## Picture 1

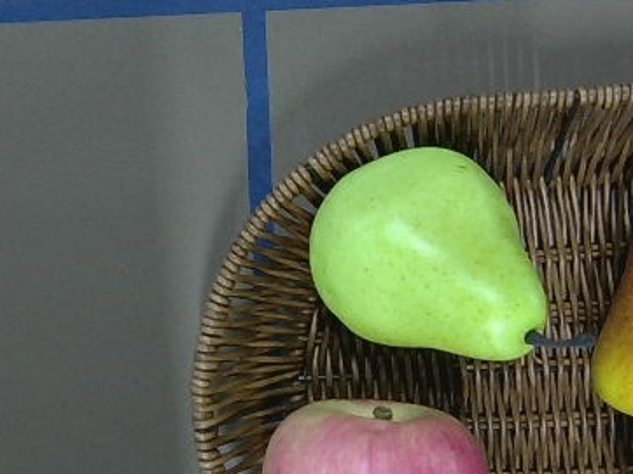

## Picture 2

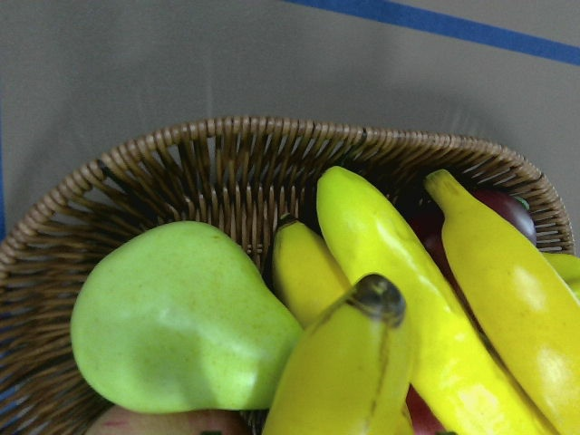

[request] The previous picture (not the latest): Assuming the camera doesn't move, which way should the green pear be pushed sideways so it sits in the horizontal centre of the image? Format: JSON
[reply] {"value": "left"}
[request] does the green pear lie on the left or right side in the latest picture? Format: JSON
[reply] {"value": "left"}
